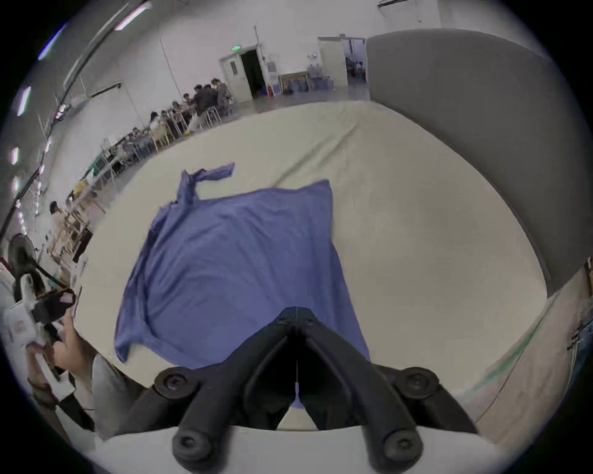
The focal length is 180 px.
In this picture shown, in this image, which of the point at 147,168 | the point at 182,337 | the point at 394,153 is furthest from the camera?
the point at 147,168

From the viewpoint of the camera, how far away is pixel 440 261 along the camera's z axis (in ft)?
0.77

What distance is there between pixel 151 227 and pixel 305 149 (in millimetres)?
550

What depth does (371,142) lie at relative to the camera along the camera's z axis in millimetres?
503

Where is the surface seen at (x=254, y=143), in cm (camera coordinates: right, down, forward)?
(-17.3, -39.2, 65.3)

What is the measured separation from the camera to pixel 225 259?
31.4 centimetres

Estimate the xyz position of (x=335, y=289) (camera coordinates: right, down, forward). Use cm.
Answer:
(5.8, 7.7, 24.8)

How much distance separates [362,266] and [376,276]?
0.090ft

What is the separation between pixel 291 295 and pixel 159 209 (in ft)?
1.88

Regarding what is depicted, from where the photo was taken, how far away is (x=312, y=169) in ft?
1.45

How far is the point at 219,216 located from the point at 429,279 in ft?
1.46

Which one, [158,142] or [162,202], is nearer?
[162,202]

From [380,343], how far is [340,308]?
0.248 feet

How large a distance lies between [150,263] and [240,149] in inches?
21.32

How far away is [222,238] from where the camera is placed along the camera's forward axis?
0.35 metres

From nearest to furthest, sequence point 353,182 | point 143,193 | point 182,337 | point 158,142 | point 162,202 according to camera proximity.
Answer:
point 182,337 < point 353,182 < point 162,202 < point 143,193 < point 158,142

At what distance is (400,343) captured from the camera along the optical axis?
18.2 cm

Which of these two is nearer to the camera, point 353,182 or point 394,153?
point 353,182

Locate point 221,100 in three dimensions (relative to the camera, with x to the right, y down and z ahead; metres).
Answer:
(-2.108, -3.851, 3.661)

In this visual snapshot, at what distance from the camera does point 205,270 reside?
1.006ft

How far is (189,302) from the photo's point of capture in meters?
0.27

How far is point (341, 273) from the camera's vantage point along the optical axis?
0.855ft
